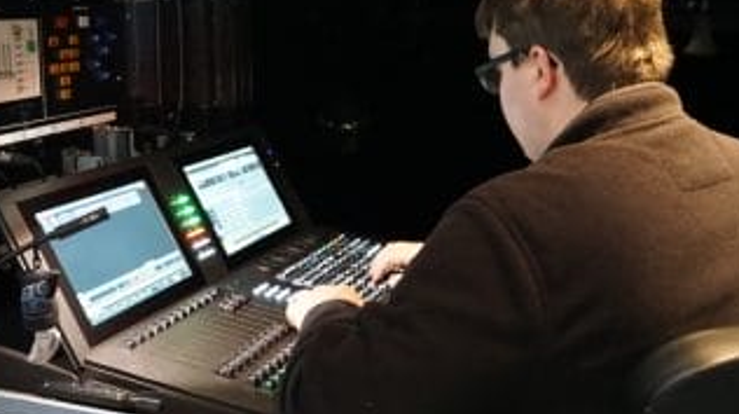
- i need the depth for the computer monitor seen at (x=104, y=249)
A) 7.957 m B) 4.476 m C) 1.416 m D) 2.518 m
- D
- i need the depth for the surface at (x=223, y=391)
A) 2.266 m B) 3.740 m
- A
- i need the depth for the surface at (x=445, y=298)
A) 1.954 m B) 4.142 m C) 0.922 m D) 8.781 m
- A
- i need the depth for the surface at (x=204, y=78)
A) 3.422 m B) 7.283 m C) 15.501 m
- A
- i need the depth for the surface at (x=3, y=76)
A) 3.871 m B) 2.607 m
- B
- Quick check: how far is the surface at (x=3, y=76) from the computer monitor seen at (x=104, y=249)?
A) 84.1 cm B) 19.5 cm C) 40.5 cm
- C
